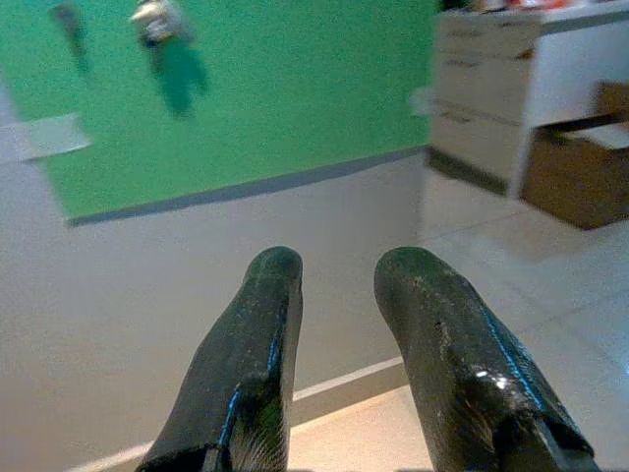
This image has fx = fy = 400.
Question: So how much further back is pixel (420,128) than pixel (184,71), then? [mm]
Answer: approx. 149 mm

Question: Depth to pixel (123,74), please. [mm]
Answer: approx. 495 mm

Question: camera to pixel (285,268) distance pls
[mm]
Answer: approx. 85 mm

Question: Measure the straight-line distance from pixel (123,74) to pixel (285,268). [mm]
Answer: approx. 514 mm

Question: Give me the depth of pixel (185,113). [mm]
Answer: approx. 538 mm

